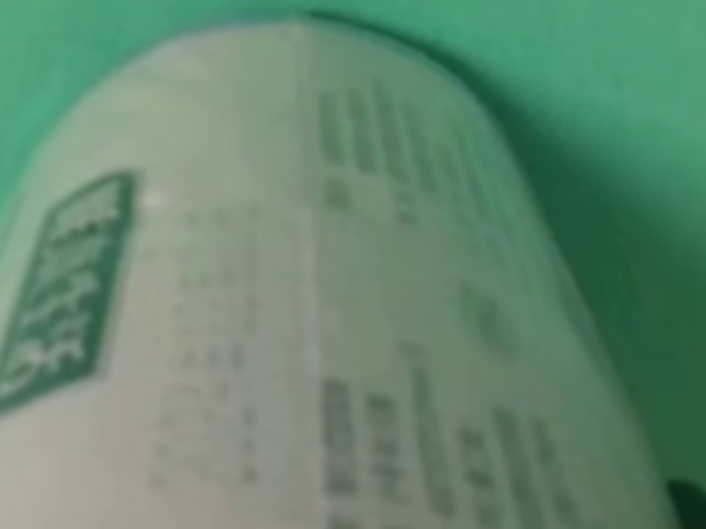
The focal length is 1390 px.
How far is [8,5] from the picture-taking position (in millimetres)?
159

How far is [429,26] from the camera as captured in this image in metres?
0.16

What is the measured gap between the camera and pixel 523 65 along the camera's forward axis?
167 mm

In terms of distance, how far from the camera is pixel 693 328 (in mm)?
184

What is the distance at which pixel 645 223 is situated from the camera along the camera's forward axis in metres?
0.18

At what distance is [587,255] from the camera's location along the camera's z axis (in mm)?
178
